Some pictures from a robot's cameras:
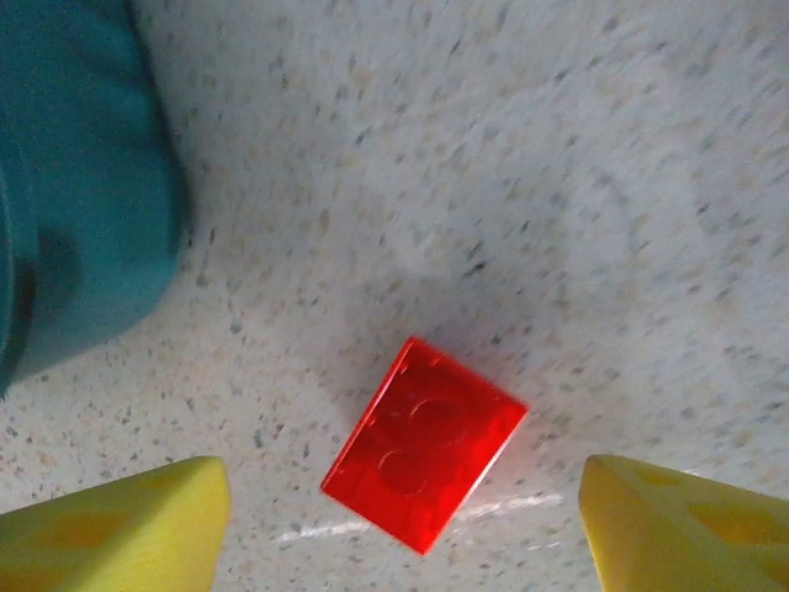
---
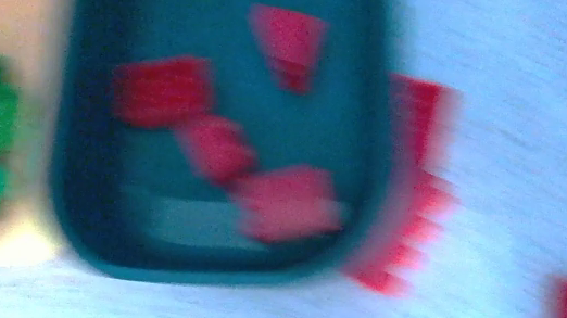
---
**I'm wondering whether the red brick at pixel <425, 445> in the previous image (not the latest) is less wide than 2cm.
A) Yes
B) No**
B)

